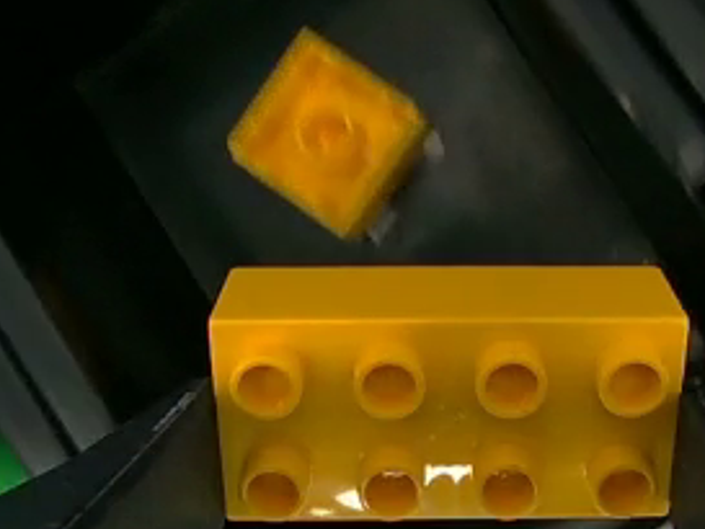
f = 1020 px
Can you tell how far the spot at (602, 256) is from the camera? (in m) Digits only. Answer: 0.237
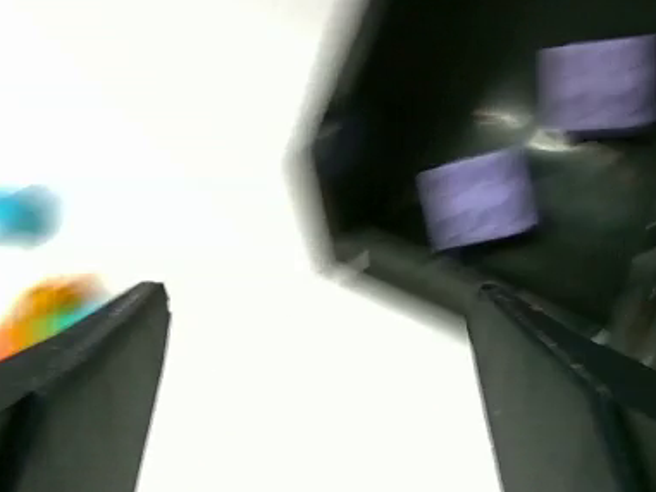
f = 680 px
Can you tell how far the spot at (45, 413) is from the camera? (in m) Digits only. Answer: 0.086
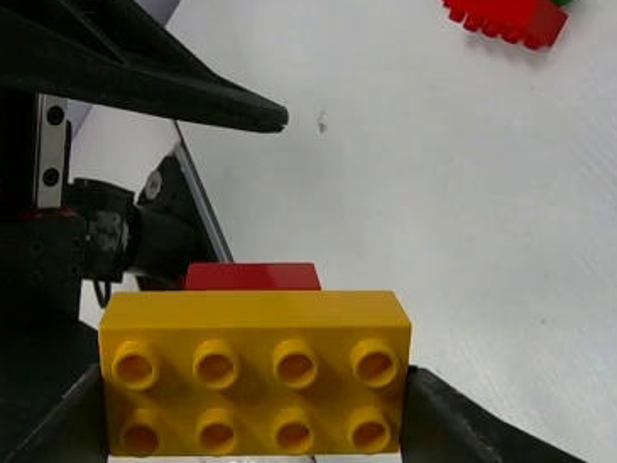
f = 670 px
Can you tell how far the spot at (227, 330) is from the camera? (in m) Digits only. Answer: 0.130
